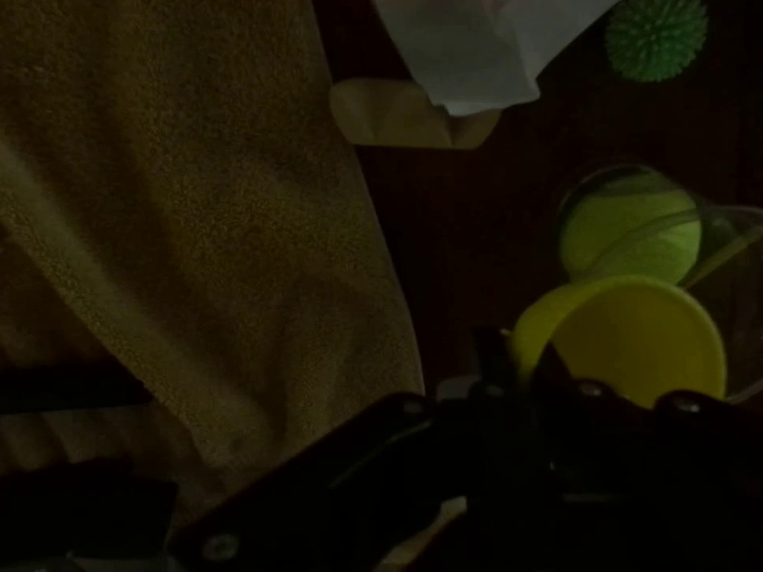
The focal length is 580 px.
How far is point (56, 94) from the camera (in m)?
0.248
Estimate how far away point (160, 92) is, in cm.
24.9
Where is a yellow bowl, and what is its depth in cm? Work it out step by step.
Location: (648, 352)
Opposite edges: (522, 315), (725, 358)
Size in the image = √((725 − 522)² + (358 − 315)²) = 208 px
Real size ≈ 6.1 cm
Depth = focal length × real size ÷ size in the image = 580 × 6.1 ÷ 208 = 17.0 cm
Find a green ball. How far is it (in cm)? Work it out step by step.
Location: (656, 32)
Opposite edges: (606, 40), (704, 40)
Size in the image = 704 − 606 = 98 px
Real size ≈ 3.8 cm
Depth = focal length × real size ÷ size in the image = 580 × 3.8 ÷ 98 = 22.5 cm
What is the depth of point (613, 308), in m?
0.181
